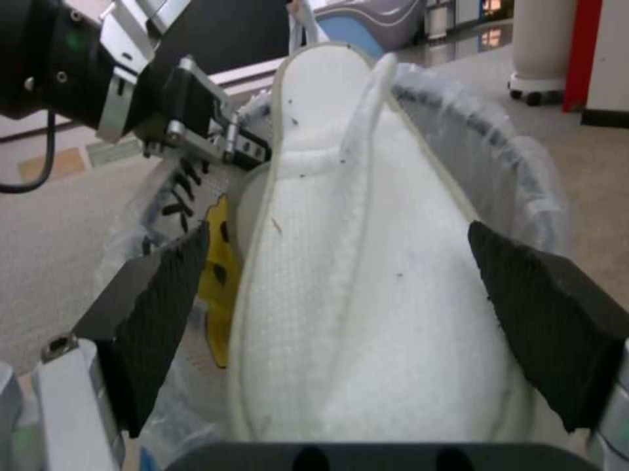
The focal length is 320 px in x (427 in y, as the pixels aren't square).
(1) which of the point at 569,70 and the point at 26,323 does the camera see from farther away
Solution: point at 569,70
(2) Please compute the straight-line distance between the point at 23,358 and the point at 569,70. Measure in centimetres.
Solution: 202.2
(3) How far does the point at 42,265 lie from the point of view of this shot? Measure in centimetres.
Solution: 112.2
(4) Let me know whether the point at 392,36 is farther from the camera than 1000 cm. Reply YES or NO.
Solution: NO
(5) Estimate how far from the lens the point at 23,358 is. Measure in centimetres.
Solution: 74.4
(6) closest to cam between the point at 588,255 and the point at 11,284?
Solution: point at 588,255
